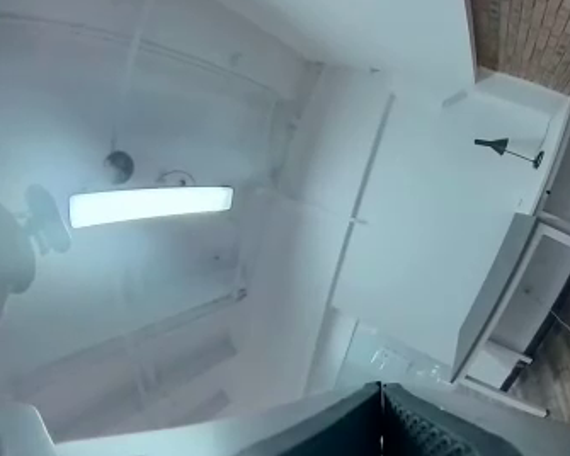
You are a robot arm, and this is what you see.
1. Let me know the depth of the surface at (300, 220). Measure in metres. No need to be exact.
2.66 metres
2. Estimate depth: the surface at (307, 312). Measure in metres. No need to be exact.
2.76 metres
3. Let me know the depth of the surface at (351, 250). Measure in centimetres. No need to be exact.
236 centimetres
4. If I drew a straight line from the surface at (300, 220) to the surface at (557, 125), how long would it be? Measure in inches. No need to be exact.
90 inches
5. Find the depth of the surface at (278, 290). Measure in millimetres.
2998 millimetres
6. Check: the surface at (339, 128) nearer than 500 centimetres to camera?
Yep
